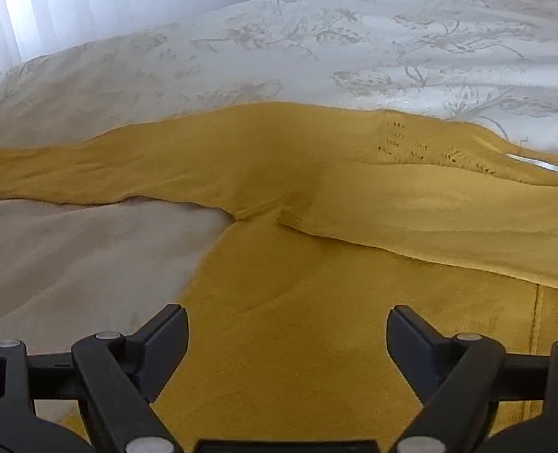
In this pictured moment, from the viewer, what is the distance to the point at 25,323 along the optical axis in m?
0.245

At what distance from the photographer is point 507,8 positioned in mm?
599

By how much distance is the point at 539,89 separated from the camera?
0.401 m

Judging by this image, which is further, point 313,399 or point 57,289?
point 57,289

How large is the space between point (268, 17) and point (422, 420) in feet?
2.044

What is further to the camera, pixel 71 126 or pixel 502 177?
pixel 71 126

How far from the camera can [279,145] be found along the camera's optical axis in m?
0.356

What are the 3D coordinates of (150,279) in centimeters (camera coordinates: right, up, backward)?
(-7.7, -3.2, -26.8)

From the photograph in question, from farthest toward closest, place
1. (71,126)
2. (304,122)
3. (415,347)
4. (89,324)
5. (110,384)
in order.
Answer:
1. (71,126)
2. (304,122)
3. (89,324)
4. (415,347)
5. (110,384)

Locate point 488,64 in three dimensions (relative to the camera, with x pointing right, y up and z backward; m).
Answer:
(0.232, 0.180, -0.451)

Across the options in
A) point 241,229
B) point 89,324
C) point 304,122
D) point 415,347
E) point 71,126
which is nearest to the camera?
point 415,347

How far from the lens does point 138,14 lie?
4.017 feet

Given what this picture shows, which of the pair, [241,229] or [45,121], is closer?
[241,229]

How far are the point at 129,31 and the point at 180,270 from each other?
1.203 m

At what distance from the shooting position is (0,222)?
0.329 m

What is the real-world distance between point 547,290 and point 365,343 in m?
0.111

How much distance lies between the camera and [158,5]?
123.4 centimetres

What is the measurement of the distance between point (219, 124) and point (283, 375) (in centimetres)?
24.3

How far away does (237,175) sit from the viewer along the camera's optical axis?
0.336 metres

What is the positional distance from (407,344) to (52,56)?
671mm

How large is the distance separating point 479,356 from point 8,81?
0.681 meters

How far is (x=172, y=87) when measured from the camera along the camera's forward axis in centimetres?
47.2

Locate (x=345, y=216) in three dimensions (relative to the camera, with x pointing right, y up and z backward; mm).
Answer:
(42, 7, -288)
